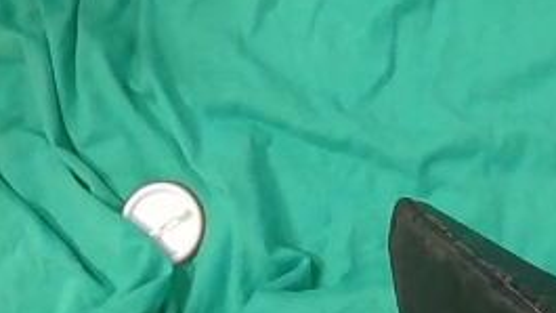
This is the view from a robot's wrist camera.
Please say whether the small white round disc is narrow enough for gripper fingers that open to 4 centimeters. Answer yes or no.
Yes.
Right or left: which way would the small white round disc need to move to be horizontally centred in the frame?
Right.
